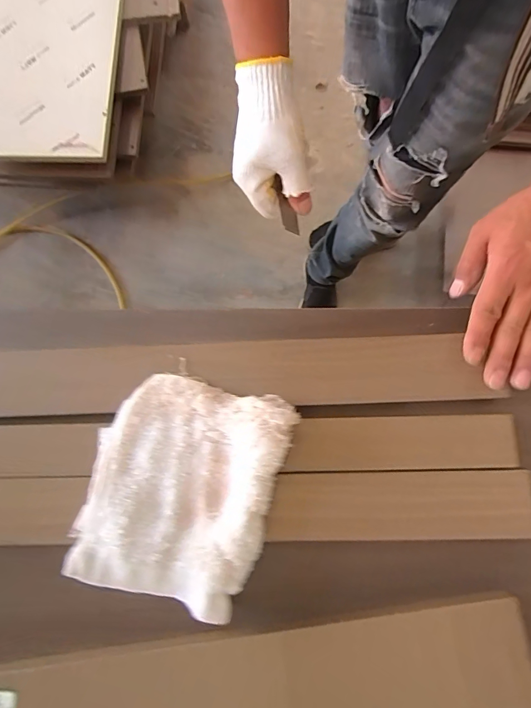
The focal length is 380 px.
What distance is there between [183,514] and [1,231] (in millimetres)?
1171

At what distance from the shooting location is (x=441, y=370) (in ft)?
1.130

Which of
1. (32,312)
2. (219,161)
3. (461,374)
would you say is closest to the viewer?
(461,374)

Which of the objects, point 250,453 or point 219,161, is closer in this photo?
point 250,453

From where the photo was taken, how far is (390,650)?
0.304 metres

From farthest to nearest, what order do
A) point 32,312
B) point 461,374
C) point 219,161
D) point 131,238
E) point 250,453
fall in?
point 219,161
point 131,238
point 32,312
point 461,374
point 250,453

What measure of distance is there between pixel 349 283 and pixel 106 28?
0.828 meters

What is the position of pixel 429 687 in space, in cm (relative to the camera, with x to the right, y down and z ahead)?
(12.9, 26.3, 29.9)

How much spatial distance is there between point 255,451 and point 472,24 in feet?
1.661

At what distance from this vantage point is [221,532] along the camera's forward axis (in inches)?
12.04

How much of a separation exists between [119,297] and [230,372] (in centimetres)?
82.7

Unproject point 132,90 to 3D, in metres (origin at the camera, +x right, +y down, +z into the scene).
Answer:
(-0.298, -0.588, 0.846)

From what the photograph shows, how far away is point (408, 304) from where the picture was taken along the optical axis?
1064 mm

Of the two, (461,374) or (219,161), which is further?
(219,161)

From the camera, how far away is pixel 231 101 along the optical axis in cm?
134.3

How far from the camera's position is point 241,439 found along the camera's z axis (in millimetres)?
309

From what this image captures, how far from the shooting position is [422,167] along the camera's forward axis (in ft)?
1.837

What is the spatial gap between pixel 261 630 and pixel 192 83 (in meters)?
1.472

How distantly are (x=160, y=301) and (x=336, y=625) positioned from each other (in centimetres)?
90.7

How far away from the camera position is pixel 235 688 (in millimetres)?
310

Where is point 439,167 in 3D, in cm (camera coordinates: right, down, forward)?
(25.2, -27.0, 54.9)

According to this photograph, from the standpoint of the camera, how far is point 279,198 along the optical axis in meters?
0.410

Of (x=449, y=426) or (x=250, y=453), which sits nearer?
(x=250, y=453)
